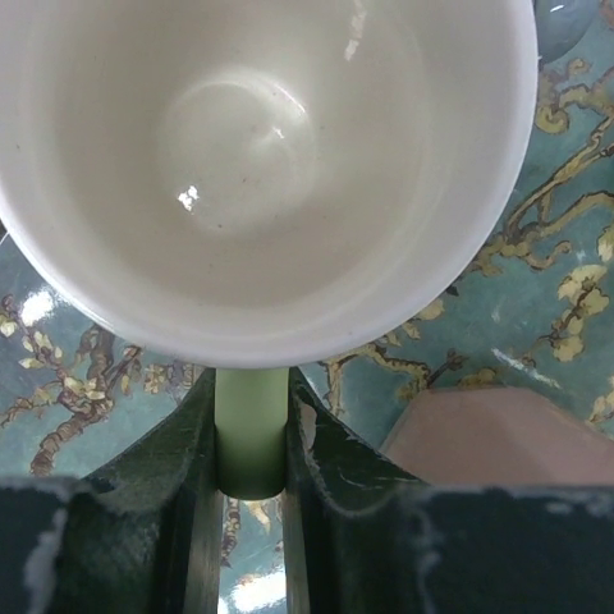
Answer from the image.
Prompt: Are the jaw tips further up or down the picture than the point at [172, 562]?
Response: up

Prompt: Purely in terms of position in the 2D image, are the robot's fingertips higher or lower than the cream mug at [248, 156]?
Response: lower

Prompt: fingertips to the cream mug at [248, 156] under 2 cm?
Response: no

